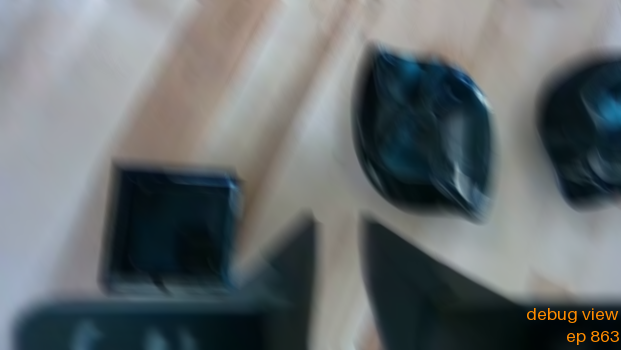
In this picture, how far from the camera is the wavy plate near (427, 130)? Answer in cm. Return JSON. {"value_cm": 18.8}
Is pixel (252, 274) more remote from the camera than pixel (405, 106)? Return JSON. {"value": false}
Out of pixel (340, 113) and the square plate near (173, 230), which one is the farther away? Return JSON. {"value": "pixel (340, 113)"}
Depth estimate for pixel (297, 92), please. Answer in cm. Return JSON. {"value_cm": 20.2}
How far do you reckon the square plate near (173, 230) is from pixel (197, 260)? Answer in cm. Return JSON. {"value_cm": 2.1}
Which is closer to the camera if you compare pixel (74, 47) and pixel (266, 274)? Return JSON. {"value": "pixel (266, 274)"}
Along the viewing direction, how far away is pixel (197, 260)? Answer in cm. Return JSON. {"value_cm": 17.5}
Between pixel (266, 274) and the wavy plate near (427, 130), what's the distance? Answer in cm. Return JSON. {"value_cm": 15.3}
